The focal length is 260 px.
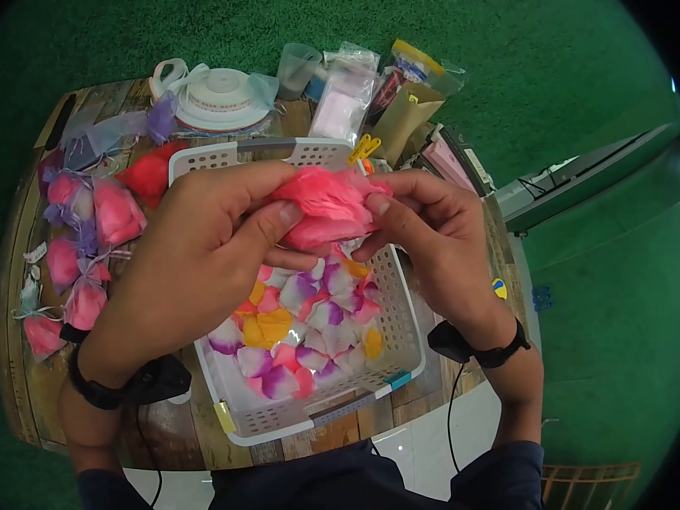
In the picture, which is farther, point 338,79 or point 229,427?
point 338,79

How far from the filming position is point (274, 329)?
31.4 centimetres

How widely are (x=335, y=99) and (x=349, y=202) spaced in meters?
0.410

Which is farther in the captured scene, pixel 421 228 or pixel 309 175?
pixel 421 228

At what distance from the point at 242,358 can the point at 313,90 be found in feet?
1.680

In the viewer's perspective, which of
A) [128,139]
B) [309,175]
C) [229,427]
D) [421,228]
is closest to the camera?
[309,175]

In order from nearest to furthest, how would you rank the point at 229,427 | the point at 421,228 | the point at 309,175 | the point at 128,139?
1. the point at 309,175
2. the point at 421,228
3. the point at 229,427
4. the point at 128,139

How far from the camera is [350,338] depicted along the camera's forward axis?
1.155ft

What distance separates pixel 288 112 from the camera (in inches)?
17.85

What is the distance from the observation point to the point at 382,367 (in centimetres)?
33.4

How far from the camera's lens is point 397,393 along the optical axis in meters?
0.364

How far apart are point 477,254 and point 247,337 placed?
0.258m

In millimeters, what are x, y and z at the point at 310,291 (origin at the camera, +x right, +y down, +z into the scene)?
(-38, 48, 341)

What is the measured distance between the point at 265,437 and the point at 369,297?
0.795ft

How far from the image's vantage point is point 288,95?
0.453 m

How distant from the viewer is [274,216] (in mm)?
140

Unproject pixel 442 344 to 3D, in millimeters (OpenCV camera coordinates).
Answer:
(112, 94, 254)

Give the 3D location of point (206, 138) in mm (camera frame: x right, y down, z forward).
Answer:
(-217, -196, 362)

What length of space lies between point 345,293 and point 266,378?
0.514 feet

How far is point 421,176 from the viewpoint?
16.5 cm

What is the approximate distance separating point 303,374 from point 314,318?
76 mm

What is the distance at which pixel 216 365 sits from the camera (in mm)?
270
